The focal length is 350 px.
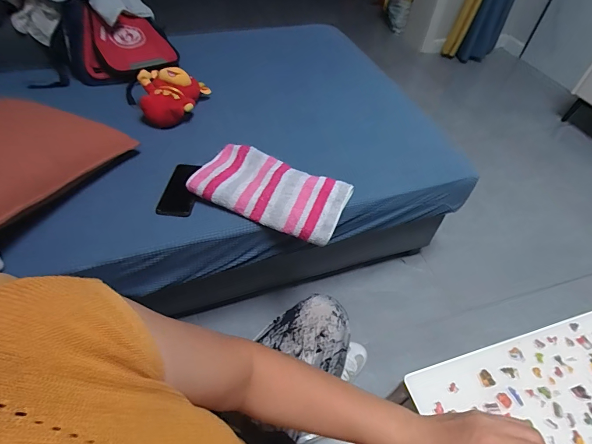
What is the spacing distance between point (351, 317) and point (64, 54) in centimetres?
116.6

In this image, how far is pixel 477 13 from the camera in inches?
86.51

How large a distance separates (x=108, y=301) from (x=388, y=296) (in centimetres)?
102.3

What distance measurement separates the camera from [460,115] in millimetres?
2031

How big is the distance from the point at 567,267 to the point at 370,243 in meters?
0.852

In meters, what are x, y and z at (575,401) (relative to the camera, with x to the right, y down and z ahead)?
(0.453, 0.290, 0.561)

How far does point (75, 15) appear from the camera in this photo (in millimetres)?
971

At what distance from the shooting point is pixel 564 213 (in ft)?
4.912

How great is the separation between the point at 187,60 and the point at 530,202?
1.487 m

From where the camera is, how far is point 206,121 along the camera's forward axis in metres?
1.018

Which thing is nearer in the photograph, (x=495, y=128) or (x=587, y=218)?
(x=587, y=218)

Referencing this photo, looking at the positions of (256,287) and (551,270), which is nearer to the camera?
(256,287)

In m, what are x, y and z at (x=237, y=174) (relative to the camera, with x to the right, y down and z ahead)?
(-0.137, -0.112, 0.812)

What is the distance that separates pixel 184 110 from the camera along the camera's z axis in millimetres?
951

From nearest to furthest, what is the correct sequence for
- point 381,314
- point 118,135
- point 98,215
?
point 98,215 → point 118,135 → point 381,314

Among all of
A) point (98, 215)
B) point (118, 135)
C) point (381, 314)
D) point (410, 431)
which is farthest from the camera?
point (381, 314)

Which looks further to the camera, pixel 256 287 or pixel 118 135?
pixel 256 287

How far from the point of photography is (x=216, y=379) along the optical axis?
1.107ft

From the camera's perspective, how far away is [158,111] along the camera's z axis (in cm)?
91.4

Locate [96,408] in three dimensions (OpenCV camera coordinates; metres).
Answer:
(-0.121, 0.113, 0.210)

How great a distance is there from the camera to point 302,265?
37.47 inches

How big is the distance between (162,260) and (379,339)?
679mm

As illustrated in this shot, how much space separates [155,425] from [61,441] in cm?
6.2
